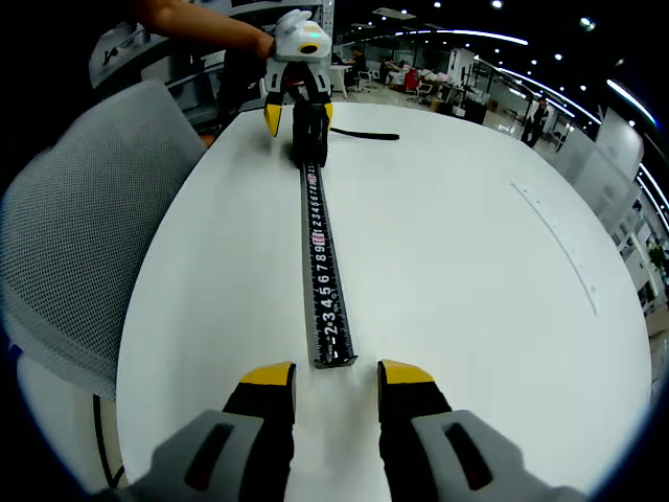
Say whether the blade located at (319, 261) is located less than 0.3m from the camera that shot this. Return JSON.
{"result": true}
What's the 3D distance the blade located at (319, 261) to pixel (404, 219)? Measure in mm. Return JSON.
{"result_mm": 107}
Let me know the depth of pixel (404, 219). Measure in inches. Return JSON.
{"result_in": 8.8}
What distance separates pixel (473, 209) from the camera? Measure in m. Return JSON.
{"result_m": 0.245}
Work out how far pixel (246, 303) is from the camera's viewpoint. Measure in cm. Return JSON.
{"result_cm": 15.6}
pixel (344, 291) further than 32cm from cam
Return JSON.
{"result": false}
